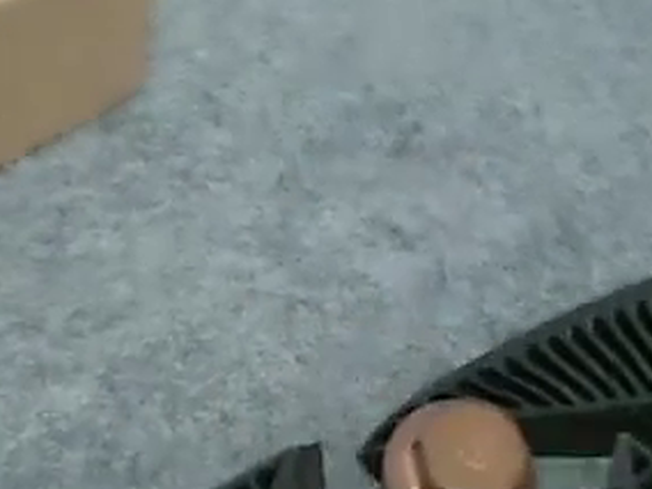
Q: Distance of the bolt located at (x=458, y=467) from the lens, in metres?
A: It's about 0.120 m away.
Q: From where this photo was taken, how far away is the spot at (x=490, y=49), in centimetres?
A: Somewhere near 38.3 cm.
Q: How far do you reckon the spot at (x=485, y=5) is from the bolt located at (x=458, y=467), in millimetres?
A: Somewhere around 302 mm.
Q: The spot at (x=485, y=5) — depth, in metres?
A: Its depth is about 0.396 m.
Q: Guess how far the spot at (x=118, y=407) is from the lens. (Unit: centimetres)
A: Roughly 25.8 cm.
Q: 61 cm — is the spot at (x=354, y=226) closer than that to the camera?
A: Yep
